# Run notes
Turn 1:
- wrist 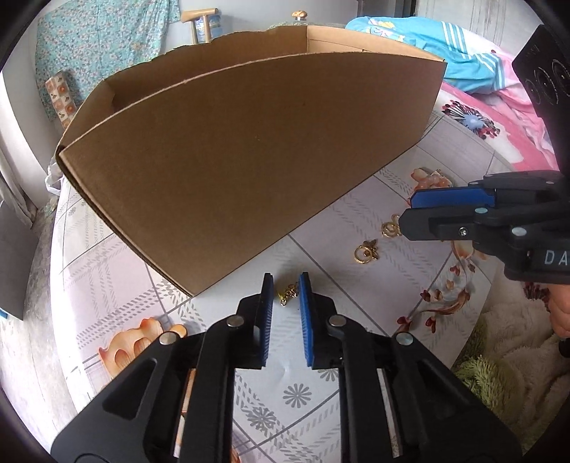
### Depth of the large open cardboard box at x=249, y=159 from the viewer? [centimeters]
Approximately 7.8 centimeters.

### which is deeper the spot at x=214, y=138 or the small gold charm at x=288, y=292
The small gold charm at x=288, y=292.

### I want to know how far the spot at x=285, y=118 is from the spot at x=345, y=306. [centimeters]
Approximately 10.4 centimeters.

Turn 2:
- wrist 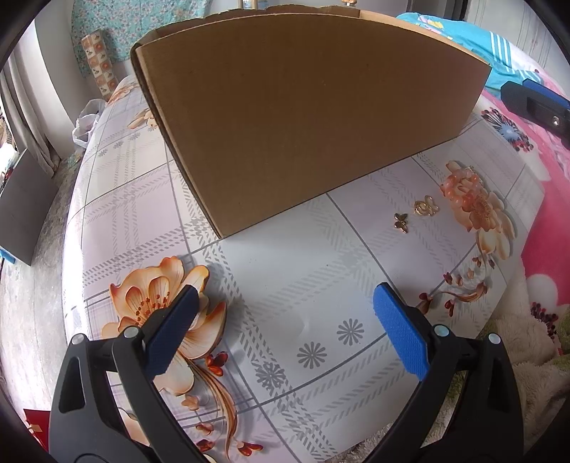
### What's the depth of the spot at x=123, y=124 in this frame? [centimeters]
Approximately 21.4 centimeters.

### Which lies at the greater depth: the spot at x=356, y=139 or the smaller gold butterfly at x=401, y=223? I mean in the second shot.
The smaller gold butterfly at x=401, y=223.

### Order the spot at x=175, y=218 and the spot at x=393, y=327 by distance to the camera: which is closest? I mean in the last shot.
The spot at x=393, y=327.

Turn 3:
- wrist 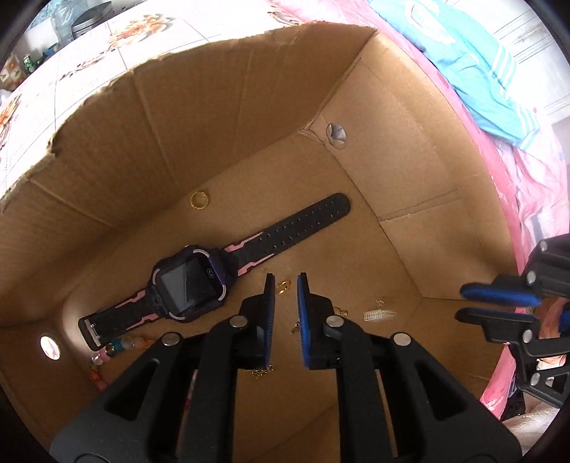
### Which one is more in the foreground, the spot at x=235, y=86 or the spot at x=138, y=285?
The spot at x=235, y=86.

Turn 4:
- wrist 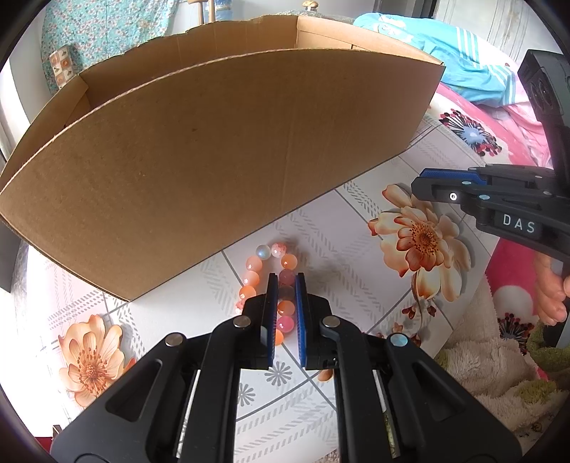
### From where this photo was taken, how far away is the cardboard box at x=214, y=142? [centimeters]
Approximately 7.0 centimeters.

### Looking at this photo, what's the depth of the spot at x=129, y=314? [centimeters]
Approximately 10.7 centimeters.

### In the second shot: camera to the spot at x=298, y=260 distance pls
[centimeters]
Approximately 12.4 centimeters.

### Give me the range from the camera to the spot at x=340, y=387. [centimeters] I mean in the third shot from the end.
Approximately 8.7 centimeters.

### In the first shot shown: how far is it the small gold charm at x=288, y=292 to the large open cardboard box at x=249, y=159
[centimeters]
Approximately 8.1 centimeters.

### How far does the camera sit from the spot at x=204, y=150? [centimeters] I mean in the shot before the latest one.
Approximately 10.3 centimeters.

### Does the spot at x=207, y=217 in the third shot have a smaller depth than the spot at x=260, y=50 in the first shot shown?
Yes.

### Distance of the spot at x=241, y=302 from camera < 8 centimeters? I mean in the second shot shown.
No.

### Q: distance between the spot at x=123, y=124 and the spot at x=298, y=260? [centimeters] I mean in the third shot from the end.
Approximately 29.5 centimeters.

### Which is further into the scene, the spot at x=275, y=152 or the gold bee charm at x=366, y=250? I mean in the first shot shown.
The gold bee charm at x=366, y=250.

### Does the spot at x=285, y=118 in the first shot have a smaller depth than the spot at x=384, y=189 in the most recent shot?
Yes.

